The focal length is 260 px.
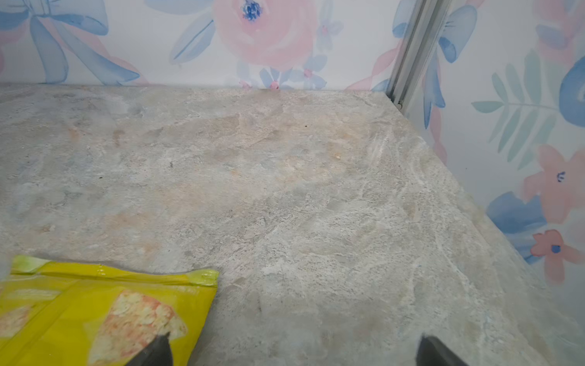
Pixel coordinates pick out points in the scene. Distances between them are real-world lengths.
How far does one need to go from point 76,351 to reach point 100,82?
1.284 feet

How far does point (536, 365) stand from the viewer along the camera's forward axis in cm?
16.4

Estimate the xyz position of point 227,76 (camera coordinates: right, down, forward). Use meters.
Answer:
(-0.101, -0.153, 0.420)

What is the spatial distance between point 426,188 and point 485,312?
0.125 metres

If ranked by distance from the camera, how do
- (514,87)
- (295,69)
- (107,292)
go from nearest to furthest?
(107,292)
(514,87)
(295,69)

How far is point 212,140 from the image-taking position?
300 millimetres

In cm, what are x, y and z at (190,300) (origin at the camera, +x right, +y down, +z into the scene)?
(-6.2, 6.7, 15.5)

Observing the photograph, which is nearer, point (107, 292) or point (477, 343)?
point (107, 292)

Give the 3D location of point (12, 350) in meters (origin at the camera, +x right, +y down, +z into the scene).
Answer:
(-0.122, 0.069, 0.110)

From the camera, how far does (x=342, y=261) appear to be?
20.6 cm

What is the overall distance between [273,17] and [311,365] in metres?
0.397

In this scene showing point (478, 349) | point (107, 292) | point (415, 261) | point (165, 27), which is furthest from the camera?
point (165, 27)

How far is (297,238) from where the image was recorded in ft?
0.713

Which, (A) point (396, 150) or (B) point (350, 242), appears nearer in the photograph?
(B) point (350, 242)

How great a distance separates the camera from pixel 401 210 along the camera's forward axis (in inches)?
9.98

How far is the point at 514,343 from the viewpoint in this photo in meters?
0.173

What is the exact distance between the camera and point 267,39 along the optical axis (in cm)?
39.9

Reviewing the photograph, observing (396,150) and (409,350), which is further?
(396,150)

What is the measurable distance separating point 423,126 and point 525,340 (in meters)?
0.325

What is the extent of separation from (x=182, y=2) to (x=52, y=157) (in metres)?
0.236

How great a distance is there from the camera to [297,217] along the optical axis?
0.767ft

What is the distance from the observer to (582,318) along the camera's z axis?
234 millimetres

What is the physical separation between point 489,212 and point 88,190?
1.423ft
